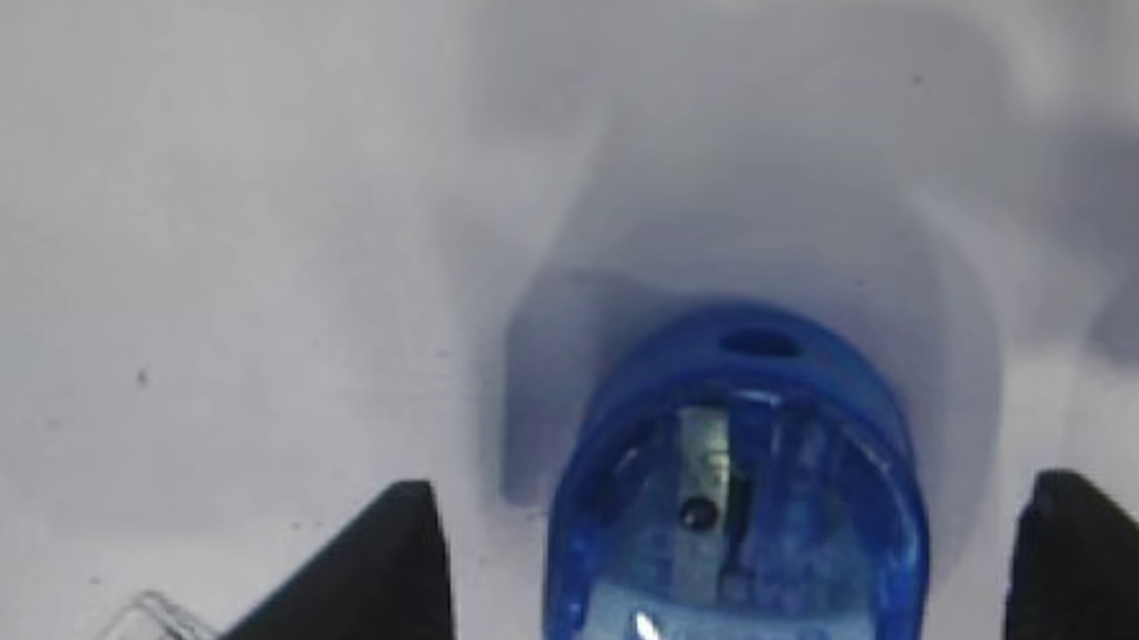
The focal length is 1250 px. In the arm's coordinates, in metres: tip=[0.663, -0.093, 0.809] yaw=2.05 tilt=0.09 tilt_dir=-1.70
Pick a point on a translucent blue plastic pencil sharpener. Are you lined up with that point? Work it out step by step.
Translucent blue plastic pencil sharpener: at (735, 551)
Where the gripper would land: (722, 511)
Error right in the picture ≈ 0.002 m
Error up in the picture ≈ -0.003 m
Picture right, in the arm's axes = (cos(yaw), sin(yaw)) = (cos(2.05), sin(2.05)) = (-0.461, 0.887)
Picture up, in the arm's axes = (-sin(yaw), cos(yaw)) = (-0.887, -0.461)
Move = error right × picture right + error up × picture up = 0.002 × (-0.461, 0.887) + (-0.003) × (-0.887, -0.461) = (0.002, 0.003) m
New position = tip + move = (0.663, -0.093) + (0.002, 0.003) = (0.665, -0.090) m
Length of the move = √(0.002² + 0.003²) = 0.004 m
Lined up (within 0.02 m)? 0.004 < 0.02, so yes
